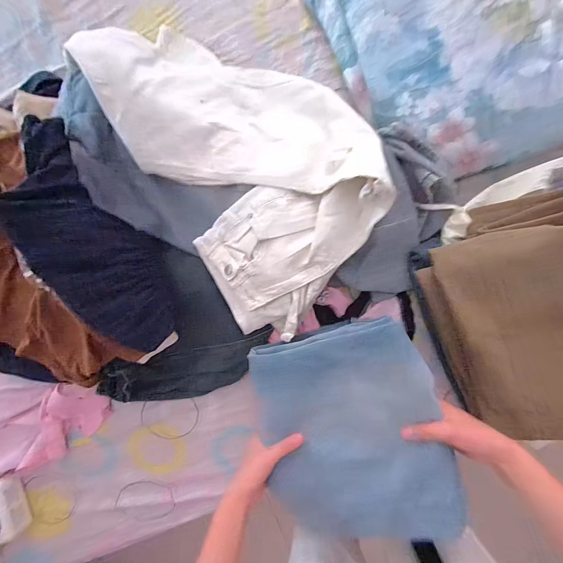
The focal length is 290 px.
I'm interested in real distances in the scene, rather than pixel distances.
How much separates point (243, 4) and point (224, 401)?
2.467ft

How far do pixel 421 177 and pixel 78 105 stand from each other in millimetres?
546

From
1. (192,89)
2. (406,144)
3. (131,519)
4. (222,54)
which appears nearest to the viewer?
(406,144)

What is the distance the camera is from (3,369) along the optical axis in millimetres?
603

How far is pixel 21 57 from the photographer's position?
23.35 inches

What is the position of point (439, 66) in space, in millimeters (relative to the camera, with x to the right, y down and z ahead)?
(235, -319, 433)

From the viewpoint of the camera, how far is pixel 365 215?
441mm

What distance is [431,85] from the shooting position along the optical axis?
43.7 cm

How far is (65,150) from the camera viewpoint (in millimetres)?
452

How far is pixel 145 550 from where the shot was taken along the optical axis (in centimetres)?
128.4

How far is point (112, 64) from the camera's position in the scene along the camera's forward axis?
0.422 m

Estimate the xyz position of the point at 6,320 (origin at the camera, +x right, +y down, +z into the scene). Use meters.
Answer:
(-0.524, 0.075, 0.558)

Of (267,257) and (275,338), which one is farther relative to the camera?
(275,338)

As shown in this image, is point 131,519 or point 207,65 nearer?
point 207,65

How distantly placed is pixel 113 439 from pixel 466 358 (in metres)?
0.694

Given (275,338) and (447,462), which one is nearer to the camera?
(447,462)

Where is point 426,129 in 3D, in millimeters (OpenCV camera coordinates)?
(220, -229, 443)

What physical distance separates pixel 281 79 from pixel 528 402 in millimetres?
668

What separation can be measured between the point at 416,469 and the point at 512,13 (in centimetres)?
65.5

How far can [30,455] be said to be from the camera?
58.8 centimetres

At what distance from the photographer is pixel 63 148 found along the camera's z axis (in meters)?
0.449

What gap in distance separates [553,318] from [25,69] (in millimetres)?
1044

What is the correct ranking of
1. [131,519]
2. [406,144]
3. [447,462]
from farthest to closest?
[131,519] → [406,144] → [447,462]
